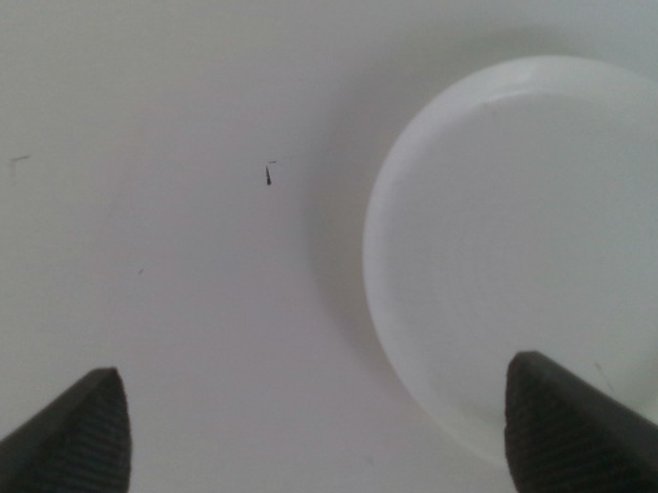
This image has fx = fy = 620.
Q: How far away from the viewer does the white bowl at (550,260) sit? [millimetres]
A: 305 millimetres
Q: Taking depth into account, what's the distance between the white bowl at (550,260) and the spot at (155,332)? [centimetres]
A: 18.9 centimetres
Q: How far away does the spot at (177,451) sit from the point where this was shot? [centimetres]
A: 26.7 centimetres
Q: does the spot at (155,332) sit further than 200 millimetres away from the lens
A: yep
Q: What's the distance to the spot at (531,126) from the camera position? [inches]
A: 12.4 inches
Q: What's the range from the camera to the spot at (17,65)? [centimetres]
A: 28.2 centimetres
